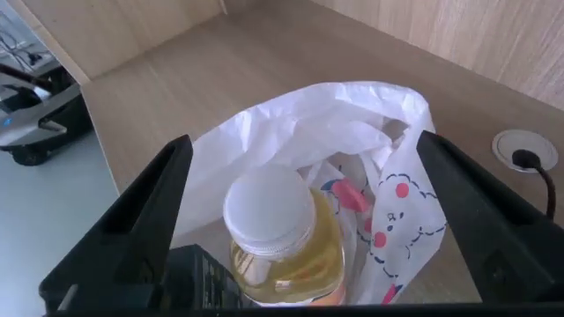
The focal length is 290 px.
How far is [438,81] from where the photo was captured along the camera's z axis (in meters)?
0.37

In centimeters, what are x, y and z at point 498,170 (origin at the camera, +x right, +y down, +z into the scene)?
(21.8, 1.3, 28.4)

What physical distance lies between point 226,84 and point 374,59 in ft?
0.74

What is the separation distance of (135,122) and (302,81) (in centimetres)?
26.0

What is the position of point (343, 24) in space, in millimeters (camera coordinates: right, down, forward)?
(111, -235, 501)

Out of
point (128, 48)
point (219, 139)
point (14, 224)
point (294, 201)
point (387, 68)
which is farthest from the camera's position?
point (14, 224)

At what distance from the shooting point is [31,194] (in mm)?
1216

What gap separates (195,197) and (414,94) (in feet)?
0.74

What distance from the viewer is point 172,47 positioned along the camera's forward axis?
1.849 ft

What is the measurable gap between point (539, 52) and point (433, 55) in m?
0.13

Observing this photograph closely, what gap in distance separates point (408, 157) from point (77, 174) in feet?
4.69

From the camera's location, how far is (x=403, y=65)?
404mm

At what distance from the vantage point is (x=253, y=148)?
0.29m

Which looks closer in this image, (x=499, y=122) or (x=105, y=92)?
(x=499, y=122)

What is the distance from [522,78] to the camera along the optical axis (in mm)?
328

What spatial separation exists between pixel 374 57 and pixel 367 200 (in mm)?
246

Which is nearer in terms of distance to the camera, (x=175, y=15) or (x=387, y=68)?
(x=387, y=68)

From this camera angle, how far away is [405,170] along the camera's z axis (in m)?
0.20

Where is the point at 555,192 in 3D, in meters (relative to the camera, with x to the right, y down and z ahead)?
(0.248, 0.031, 0.256)

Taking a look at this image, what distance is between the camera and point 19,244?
107.8 cm

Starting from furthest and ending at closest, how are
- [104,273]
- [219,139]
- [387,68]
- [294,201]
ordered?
[387,68], [219,139], [294,201], [104,273]

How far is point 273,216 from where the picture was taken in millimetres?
112

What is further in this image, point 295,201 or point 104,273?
point 295,201
